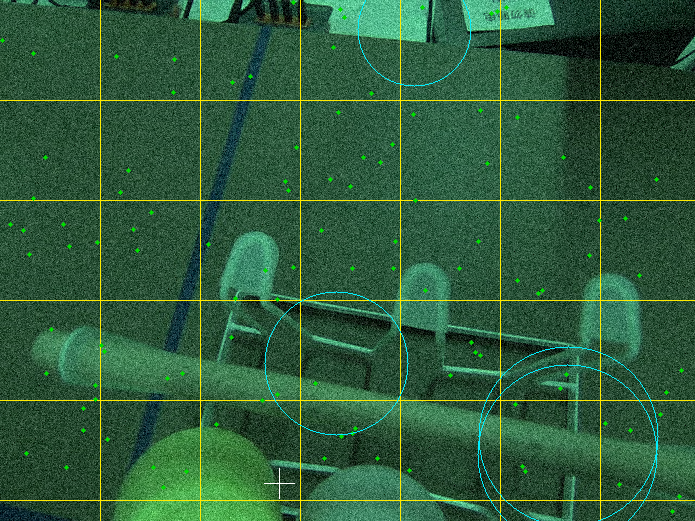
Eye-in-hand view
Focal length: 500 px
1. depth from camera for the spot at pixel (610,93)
About 38.9 cm.
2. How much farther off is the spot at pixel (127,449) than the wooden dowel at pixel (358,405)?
Around 16.7 cm deeper.
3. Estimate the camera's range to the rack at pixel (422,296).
It's about 18.8 cm away.
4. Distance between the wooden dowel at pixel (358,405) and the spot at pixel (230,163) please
Roughly 27.7 cm in a straight line.
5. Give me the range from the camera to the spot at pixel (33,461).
Approximately 33.0 cm.
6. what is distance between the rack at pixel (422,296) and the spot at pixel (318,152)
Straight line: 22.9 cm.
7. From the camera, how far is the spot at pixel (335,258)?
Looks like 36.1 cm.
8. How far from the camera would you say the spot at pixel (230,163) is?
Around 39.1 cm.
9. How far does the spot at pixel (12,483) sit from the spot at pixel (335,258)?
About 25.9 cm, straight-line.
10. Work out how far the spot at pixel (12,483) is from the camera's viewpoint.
The depth is 32.7 cm.
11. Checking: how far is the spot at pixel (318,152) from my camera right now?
Somewhere near 38.9 cm.
